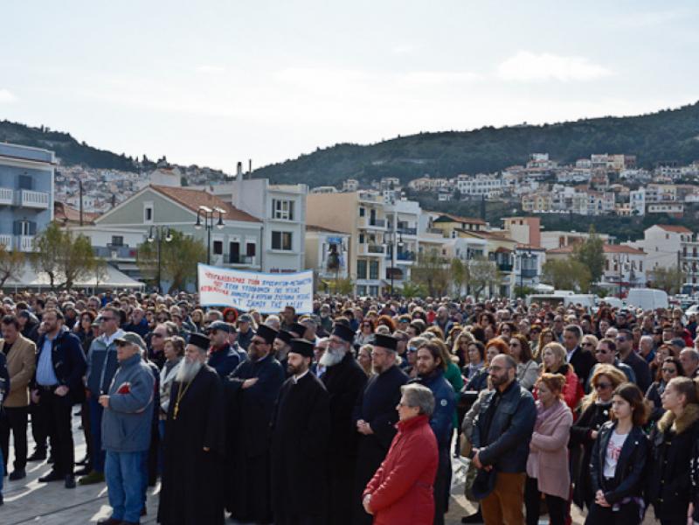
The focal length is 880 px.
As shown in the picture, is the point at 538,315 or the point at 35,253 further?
the point at 35,253

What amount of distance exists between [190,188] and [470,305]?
42339mm

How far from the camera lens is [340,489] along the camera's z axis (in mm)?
8086

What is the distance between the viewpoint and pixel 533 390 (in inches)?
348

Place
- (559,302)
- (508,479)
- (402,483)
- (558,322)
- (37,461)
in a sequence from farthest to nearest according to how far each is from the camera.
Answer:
1. (559,302)
2. (558,322)
3. (37,461)
4. (508,479)
5. (402,483)

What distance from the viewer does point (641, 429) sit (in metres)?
6.72

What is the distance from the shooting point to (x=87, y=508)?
8.95 m

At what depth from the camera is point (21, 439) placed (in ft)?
33.4

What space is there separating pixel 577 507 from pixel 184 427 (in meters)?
4.36

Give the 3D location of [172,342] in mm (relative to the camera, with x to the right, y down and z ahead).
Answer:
(-1866, 843, 9281)

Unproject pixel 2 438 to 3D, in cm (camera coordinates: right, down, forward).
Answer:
(-405, 206, 1027)

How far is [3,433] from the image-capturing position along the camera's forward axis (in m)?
10.3

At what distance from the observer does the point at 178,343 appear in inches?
368

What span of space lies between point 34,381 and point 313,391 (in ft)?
14.2

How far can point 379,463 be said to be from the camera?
738 centimetres

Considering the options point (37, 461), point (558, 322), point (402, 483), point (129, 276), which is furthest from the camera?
point (129, 276)

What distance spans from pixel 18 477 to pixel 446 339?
303 inches

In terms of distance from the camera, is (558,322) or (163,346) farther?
(558,322)

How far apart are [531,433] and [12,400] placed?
615 cm

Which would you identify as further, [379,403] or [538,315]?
[538,315]

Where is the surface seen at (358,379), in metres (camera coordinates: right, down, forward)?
(0.08, 1.07, 8.09)

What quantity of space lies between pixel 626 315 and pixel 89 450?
14.7m

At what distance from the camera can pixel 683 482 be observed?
646 centimetres
